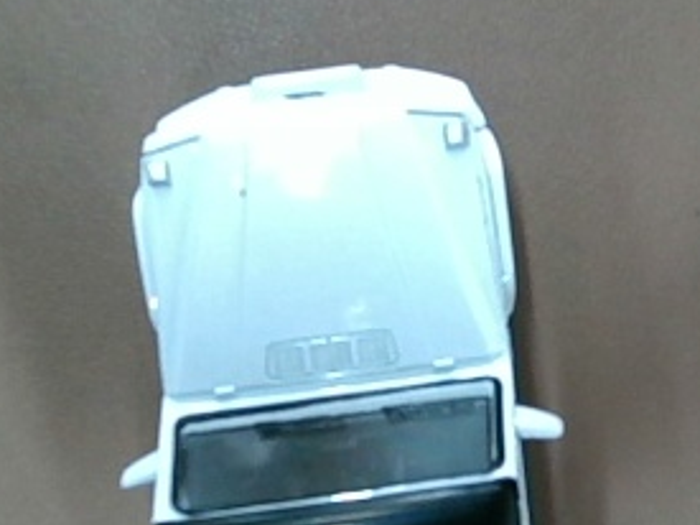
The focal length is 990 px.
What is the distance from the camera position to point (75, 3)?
0.518 feet

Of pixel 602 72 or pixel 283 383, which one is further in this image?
pixel 602 72

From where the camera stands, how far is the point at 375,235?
131 millimetres

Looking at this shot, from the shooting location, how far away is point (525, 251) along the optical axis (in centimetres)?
15.8

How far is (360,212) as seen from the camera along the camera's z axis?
0.432ft

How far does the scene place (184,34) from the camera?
0.157 meters

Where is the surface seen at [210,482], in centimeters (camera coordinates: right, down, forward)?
(-1.7, 2.7, 12.3)

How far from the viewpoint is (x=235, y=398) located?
5.16 inches

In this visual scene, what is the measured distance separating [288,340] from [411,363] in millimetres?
16

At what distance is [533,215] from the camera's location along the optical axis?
0.515 ft

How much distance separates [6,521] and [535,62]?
0.114 meters

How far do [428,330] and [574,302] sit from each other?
0.038 meters

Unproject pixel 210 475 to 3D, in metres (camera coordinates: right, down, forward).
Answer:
(-0.017, 0.026, 0.123)

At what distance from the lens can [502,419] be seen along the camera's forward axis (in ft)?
0.406

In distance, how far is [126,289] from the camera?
6.39 inches

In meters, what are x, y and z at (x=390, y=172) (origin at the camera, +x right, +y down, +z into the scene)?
(0.006, -0.012, 0.132)

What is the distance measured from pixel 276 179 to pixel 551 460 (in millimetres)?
68

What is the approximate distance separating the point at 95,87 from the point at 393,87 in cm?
5.0

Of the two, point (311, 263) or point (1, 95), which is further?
point (1, 95)

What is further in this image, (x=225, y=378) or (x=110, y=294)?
(x=110, y=294)

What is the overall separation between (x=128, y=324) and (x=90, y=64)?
0.135ft
